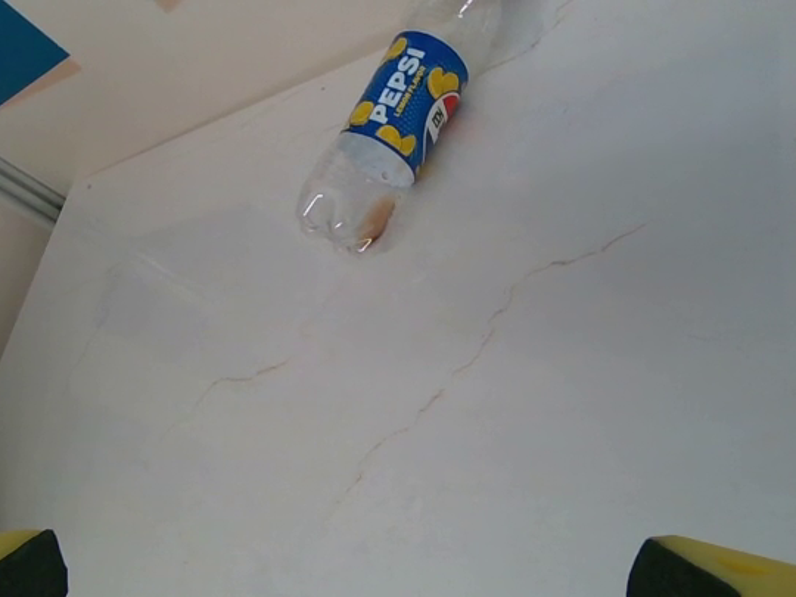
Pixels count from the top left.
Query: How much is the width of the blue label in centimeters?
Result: 5.3 cm
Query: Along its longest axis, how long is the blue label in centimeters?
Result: 7.5 cm
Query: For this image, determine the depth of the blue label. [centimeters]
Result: 35.3 cm
